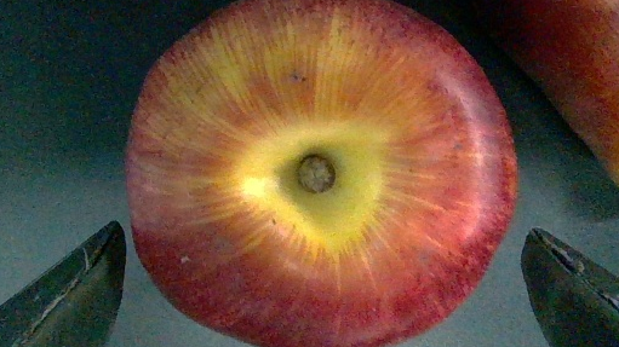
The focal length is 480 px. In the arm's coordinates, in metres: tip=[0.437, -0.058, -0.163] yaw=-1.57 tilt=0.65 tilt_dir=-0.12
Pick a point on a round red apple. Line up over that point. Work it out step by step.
Round red apple: pixel (320, 173)
Where the gripper would land: (321, 243)
Gap right in the picture ≈ -0.004 m
Gap up in the picture ≈ 0.014 m
Picture right, in the arm's axes = (cos(yaw), sin(yaw)) = (cos(-1.57), sin(-1.57)) = (0.001, -1.000)
Picture up, in the arm's axes = (-sin(yaw), cos(yaw)) = (1.000, 0.001)
Move = gap right × picture right + gap up × picture up = -0.004 × (0.001, -1.000) + 0.014 × (1.000, 0.001) = (0.014, 0.004) m
Goal = tip + move = (0.437, -0.058) + (0.014, 0.004) = (0.451, -0.054) m
Distance to move = √(0.014² + 0.004²) = 0.015 m
Already lined up (within 0.02 m)? 0.015 < 0.02, so yes
